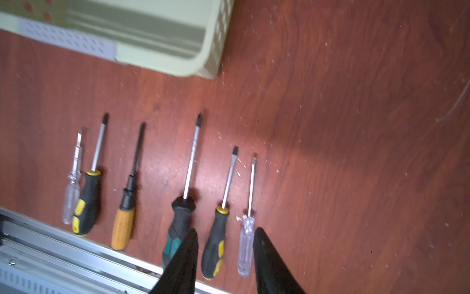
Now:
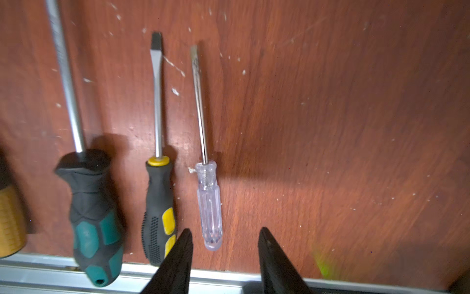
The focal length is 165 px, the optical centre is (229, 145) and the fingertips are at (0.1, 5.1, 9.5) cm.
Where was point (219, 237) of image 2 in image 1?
[249, 267]
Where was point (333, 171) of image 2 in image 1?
[328, 237]
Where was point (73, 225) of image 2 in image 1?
[170, 238]
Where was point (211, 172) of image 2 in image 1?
[251, 223]
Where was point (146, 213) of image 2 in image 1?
[209, 240]
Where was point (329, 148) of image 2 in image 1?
[325, 222]
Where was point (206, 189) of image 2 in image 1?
[247, 233]
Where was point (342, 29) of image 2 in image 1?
[332, 160]
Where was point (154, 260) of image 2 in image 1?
[207, 273]
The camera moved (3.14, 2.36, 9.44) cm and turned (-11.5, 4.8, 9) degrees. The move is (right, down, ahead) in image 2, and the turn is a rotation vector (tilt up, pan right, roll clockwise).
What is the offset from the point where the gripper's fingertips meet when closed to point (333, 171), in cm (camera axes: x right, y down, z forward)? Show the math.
Same point in image 1: (328, 237)
Lens distortion: small
With the camera's turn undone = (328, 237) rotated by (11.5, -4.8, -9) degrees = (313, 181)
Shift in x = 313 − 333 = -20 px
Pixels from centre = 313 − 229 = 84 px
Depth = (focal length × move right − pixels from centre × move ahead) ÷ shift = (165 × 3.14 − 84 × 9.44) ÷ (-20) = (518.1 − 792.96) ÷ (-20) = -274.86 ÷ (-20) = 13.7 cm
Right of the camera ≈ 8.6 cm
Down from the camera ≈ 2.0 cm
From the fingertips = (right, down, depth) − fingertips = (8.6, 2.0, 13.7) − (0.1, 5.1, 9.5) = (8.5, -3.1, 4.2) cm
Would closing now pinch that exact spot? no
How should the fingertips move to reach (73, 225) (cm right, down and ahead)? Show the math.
Same point in image 1: (170, 238)
Lens distortion: small
With the camera's turn undone = (170, 238) rotated by (11.5, -4.8, -9) degrees = (172, 209)
Shift in x = 172 − 73 = 99 px
Pixels from centre = 172 − 229 = -57 px
Depth = (focal length × move right − pixels from centre × move ahead) ÷ shift = (165 × 3.14 − (-57) × 9.44) ÷ 99 = (518.1 − (-538.08)) ÷ 99 = 1056.18 ÷ 99 = 10.7 cm
Right of the camera ≈ -10.2 cm
Down from the camera ≈ 4.8 cm
From the fingertips = (right, down, depth) − fingertips = (-10.2, 4.8, 10.7) − (0.1, 5.1, 9.5) = (-10.3, -0.3, 1.2) cm
Would closing now pinch that exact spot? no
